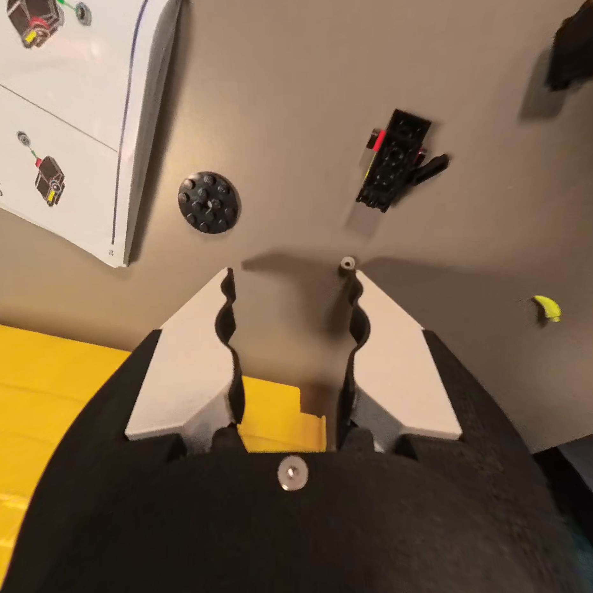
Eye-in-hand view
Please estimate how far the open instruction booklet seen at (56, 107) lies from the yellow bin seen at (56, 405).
15.6 cm
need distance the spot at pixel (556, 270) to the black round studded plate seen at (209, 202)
19.5 cm
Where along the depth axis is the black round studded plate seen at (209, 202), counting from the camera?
13.9 cm
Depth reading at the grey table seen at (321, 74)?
11.1 cm
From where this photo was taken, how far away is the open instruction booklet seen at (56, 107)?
11.4 cm
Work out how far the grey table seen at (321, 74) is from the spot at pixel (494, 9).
6.6 cm
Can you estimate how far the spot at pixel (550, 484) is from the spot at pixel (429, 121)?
45.4 cm
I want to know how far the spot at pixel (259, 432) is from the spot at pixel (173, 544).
13.0 cm
